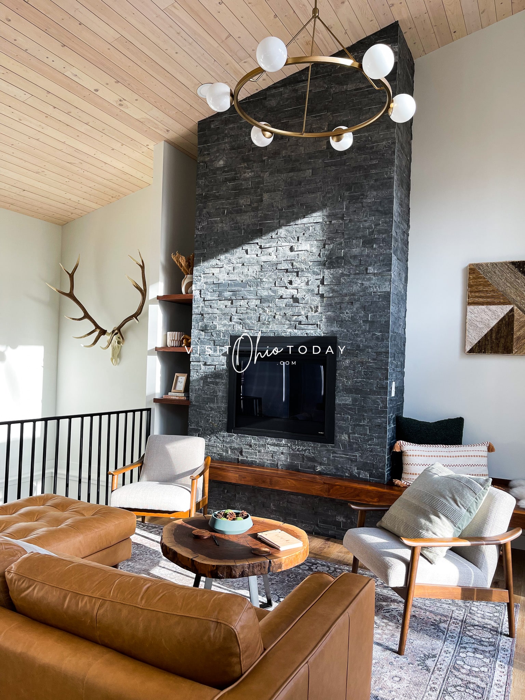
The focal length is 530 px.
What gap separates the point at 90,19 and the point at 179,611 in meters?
3.75

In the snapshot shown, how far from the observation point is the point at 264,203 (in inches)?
174

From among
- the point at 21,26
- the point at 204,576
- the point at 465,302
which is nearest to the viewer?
the point at 204,576

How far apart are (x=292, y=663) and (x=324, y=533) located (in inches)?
119

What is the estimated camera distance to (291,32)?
12.5 ft

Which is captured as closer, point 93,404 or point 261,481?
point 261,481

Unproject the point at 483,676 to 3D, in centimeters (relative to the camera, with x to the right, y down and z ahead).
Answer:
(97, 143, 230)

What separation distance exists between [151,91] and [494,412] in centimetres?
375

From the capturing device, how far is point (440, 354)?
14.1 feet

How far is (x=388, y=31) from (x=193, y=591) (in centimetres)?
417

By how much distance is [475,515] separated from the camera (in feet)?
8.89

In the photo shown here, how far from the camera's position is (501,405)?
13.3 feet

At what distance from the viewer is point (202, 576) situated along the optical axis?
267 cm

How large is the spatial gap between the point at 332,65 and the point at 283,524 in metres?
3.50

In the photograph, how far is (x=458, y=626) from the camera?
2754 millimetres

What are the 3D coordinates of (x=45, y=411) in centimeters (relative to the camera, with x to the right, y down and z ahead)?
(-268, 76, 650)

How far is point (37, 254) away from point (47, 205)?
633mm

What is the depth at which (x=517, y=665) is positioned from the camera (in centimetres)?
238

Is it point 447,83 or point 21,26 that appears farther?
point 447,83

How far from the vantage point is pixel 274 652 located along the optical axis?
1.25 meters

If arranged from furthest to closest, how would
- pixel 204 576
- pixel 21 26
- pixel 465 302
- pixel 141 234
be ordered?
pixel 141 234, pixel 465 302, pixel 21 26, pixel 204 576

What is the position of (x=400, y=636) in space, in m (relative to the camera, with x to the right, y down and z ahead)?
(0.65, 1.35, 2.48)
